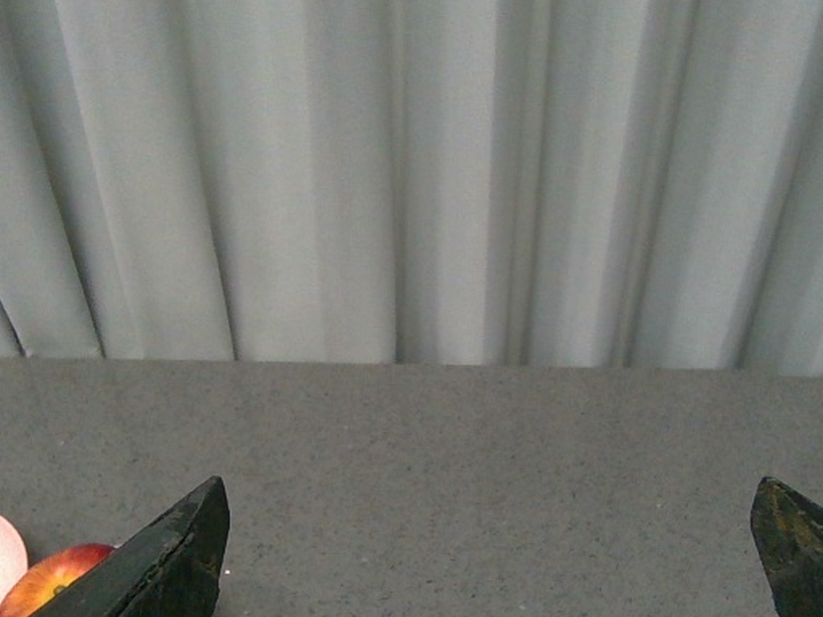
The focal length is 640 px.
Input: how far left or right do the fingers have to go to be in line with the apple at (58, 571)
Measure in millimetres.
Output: left: 198 mm
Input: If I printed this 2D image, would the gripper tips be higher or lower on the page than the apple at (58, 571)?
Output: higher
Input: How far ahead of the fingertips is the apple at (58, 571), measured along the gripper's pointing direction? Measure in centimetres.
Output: 15 cm
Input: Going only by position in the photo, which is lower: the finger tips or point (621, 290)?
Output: the finger tips
